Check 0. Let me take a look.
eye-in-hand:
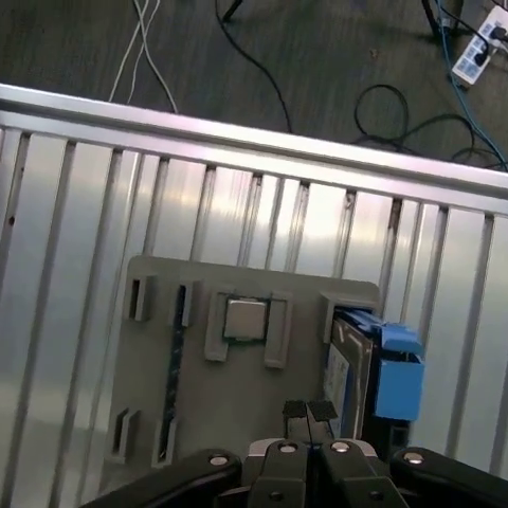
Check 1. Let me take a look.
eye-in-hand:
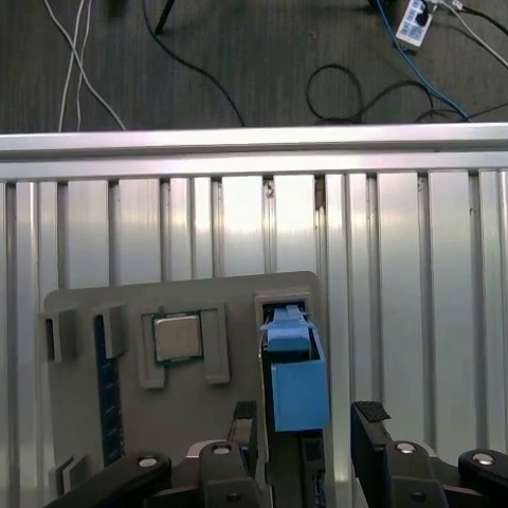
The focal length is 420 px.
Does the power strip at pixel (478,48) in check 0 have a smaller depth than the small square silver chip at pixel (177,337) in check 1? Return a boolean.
false
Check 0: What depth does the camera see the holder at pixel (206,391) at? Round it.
0.34 m
